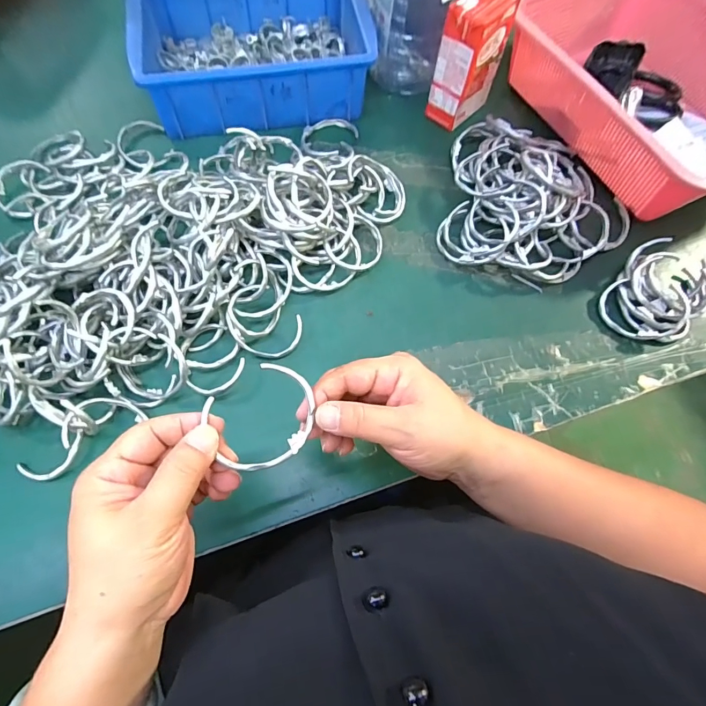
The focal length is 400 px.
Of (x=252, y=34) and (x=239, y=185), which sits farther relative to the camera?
(x=252, y=34)

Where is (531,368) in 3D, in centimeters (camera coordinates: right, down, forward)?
(15.9, 1.5, 37.0)

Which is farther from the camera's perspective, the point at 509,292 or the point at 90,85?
the point at 90,85

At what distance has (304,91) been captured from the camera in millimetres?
428

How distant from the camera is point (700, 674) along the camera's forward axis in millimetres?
147

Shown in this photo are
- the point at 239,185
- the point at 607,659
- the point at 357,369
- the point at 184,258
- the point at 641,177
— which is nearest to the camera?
the point at 607,659

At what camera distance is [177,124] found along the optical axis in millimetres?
430

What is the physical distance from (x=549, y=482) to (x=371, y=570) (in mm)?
130

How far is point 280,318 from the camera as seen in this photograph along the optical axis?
369 mm

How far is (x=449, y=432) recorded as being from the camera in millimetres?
240

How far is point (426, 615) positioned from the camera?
0.171 meters

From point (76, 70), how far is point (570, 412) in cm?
67.2

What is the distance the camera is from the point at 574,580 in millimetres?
184

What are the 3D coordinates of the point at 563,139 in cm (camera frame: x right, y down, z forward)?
(22.9, -23.3, 46.4)

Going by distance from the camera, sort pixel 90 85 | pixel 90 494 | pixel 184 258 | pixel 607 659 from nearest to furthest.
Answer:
pixel 607 659 < pixel 90 494 < pixel 184 258 < pixel 90 85

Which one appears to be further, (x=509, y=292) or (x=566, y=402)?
(x=509, y=292)

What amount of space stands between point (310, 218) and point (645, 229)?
343mm

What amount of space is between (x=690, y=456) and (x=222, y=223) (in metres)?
1.273

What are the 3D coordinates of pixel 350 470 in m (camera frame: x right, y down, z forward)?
(-0.003, 0.095, 0.324)

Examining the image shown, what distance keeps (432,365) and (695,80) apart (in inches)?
19.18

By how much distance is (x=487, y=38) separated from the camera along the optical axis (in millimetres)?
402

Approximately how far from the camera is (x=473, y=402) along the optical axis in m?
0.353

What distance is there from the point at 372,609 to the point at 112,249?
0.328 m
